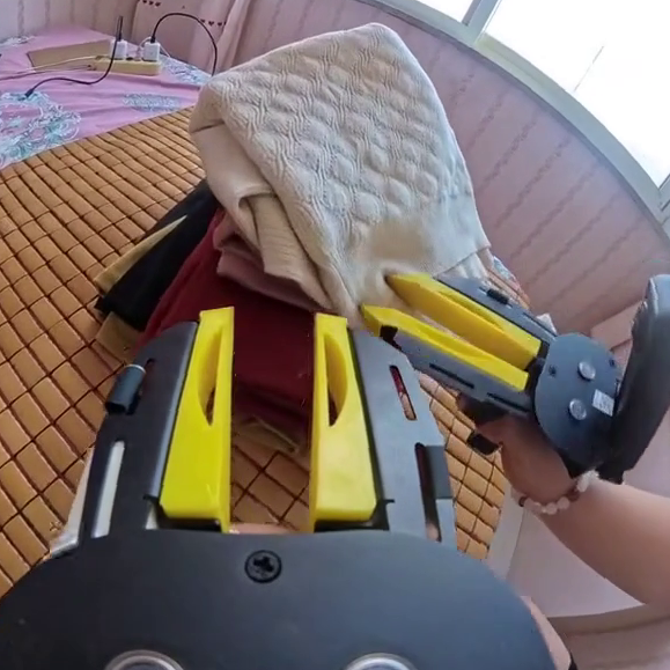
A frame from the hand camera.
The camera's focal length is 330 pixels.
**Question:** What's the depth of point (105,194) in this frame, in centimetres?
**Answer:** ~42.8 cm

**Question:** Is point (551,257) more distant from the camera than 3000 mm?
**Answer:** no

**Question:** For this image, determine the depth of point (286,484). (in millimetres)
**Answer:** ~352 mm

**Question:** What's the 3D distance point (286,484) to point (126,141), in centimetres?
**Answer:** ~70.6 cm

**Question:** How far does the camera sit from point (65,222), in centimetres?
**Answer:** ~36.9 cm

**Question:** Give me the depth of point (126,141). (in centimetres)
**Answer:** ~51.1 cm

